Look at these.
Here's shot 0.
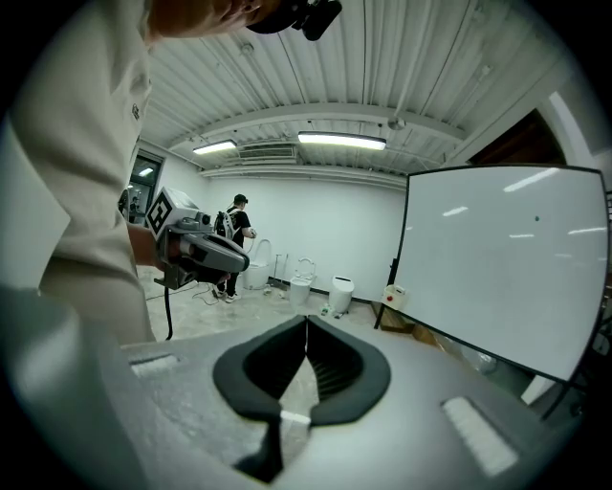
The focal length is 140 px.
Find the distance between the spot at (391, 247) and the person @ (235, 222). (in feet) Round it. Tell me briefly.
Around 9 feet, point to point.
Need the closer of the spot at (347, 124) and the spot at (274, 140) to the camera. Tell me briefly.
The spot at (347, 124), by the look of it.
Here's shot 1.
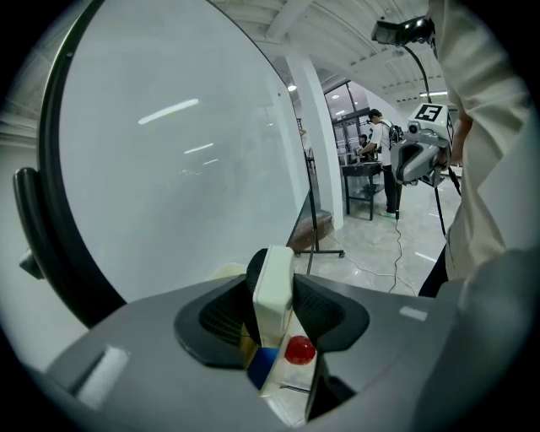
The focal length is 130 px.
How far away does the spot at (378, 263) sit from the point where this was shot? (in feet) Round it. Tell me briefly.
Maybe 3 feet.
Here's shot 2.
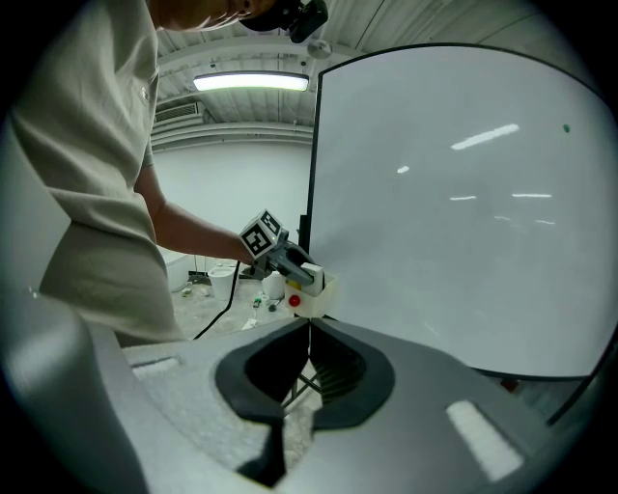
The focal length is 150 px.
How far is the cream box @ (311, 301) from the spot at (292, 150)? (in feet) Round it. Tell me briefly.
approx 9 feet
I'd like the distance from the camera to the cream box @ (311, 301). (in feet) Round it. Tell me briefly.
Roughly 1 foot from the viewpoint.
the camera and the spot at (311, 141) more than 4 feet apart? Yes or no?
Yes.
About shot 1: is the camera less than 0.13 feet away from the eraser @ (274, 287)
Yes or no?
No.
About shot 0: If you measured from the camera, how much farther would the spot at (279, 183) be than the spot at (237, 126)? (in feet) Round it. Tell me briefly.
My estimate is 5 feet.
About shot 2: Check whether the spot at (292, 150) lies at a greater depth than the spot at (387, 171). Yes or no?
Yes.
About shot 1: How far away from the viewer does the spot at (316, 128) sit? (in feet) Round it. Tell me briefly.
Its depth is about 4 feet.
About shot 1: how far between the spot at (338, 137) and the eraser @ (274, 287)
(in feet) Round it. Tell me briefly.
26 feet or so.
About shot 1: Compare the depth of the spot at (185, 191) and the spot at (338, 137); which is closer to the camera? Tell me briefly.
The nearer one is the spot at (185, 191).
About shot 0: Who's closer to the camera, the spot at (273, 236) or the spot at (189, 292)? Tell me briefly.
It looks like the spot at (189, 292) is nearer.
